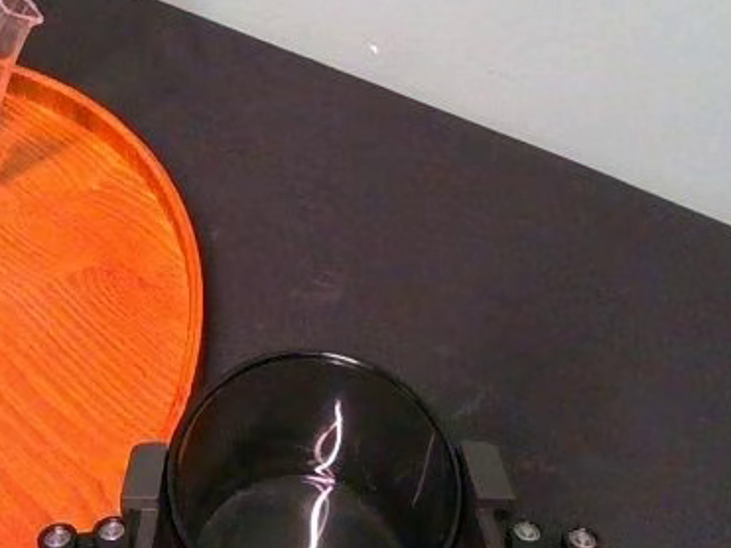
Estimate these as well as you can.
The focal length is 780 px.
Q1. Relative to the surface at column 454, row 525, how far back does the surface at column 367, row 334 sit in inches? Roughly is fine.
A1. From the camera, the surface at column 367, row 334 is more distant than the surface at column 454, row 525 by 4 inches.

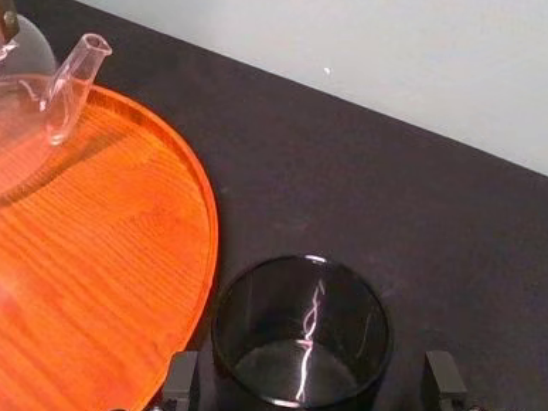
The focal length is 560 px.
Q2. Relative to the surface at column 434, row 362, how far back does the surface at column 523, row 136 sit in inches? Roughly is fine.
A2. From the camera, the surface at column 523, row 136 is more distant than the surface at column 434, row 362 by 8 inches.

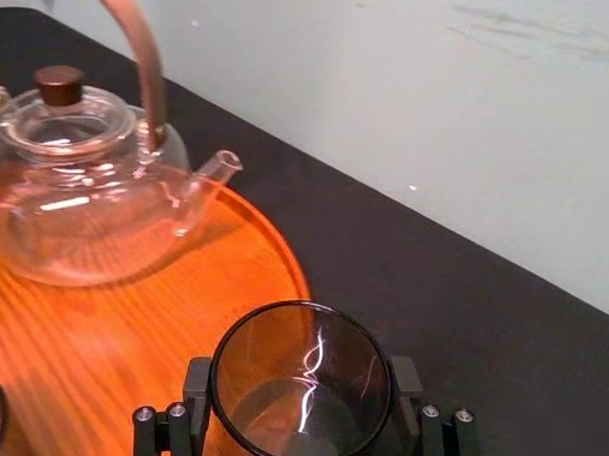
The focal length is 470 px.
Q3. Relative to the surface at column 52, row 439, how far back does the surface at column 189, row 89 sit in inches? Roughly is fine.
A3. From the camera, the surface at column 189, row 89 is more distant than the surface at column 52, row 439 by 13 inches.

